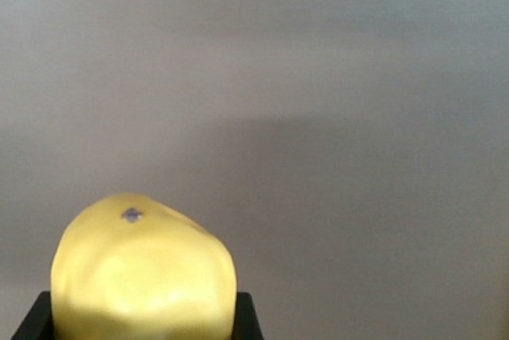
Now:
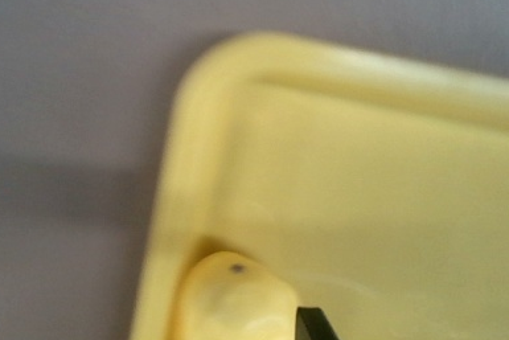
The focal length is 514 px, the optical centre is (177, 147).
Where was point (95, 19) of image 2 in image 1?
out of view
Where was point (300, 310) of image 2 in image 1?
on the gripper
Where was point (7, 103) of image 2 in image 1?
[451, 218]
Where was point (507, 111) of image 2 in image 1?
out of view
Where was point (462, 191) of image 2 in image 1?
out of view
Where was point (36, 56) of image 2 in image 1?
[481, 177]
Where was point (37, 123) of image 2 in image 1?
[475, 229]
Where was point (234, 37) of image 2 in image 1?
out of view
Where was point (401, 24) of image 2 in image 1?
out of view
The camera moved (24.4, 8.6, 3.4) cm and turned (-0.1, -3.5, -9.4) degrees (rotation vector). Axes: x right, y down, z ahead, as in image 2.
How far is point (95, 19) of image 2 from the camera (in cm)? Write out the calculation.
Same point in image 1: out of view, so can't triangulate
Depth: about 22.8 cm
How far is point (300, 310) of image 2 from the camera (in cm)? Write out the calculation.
Same point in image 1: it moves with the camera, so can't triangulate
Depth: about 14.6 cm
